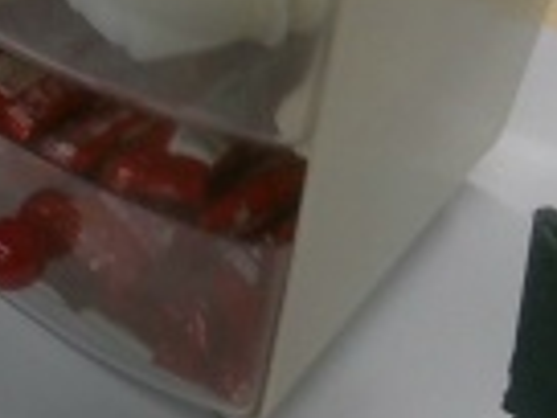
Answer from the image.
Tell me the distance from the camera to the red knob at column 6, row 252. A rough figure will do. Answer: 0.20 m.
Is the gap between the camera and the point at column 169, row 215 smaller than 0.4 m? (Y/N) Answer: Y.
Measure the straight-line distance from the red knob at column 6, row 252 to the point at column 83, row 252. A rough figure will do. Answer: 0.02 m.
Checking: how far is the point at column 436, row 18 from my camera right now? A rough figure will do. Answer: 0.19 m.
